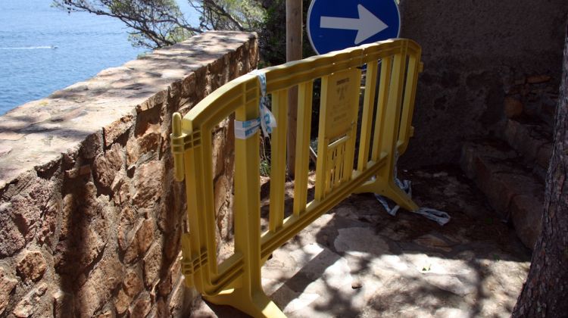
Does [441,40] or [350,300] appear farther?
[441,40]

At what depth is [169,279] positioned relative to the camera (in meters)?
2.33

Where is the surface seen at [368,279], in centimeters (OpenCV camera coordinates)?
(50, 71, 299)

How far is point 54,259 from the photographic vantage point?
1458 mm

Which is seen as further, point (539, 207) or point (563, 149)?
point (539, 207)

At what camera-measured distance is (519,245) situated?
11.2 ft

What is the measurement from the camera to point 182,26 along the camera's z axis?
888cm

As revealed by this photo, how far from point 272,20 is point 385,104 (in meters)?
3.46

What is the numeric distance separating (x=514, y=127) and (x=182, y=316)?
10.6ft

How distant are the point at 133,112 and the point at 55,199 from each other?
50cm

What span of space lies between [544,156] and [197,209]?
9.95 ft

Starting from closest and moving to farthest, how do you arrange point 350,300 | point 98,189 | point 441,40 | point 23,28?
1. point 98,189
2. point 350,300
3. point 441,40
4. point 23,28

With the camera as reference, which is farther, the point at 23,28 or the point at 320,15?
the point at 23,28

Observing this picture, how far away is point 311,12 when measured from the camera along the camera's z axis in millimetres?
3414

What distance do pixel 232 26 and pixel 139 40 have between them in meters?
2.14

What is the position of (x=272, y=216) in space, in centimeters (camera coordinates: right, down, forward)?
(-6, 30, 257)

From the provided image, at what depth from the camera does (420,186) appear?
169 inches

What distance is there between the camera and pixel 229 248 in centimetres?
318

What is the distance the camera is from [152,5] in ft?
28.8

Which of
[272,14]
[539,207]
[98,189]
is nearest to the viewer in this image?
[98,189]

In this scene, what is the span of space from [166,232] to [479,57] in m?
3.22

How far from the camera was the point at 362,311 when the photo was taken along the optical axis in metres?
2.72

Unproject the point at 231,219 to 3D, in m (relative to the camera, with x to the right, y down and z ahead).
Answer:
(-0.34, 0.39, 3.29)
